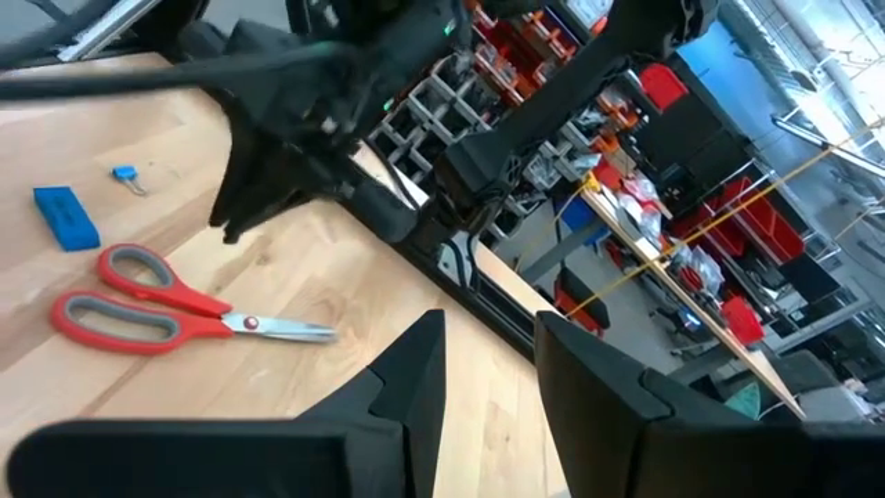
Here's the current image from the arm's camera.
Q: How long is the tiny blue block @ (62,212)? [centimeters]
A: Roughly 5.0 centimeters.
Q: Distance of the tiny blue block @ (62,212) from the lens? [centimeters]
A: I'd say 29.2 centimeters.
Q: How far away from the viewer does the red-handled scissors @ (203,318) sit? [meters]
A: That's 0.317 meters.
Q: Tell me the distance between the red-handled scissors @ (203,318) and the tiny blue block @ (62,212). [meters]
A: ~0.113 meters
